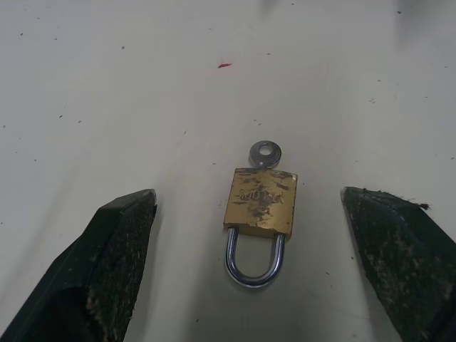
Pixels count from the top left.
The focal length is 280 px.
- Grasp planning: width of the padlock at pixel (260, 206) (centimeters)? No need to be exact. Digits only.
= 2
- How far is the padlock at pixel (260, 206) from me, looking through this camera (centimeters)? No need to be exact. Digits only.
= 9
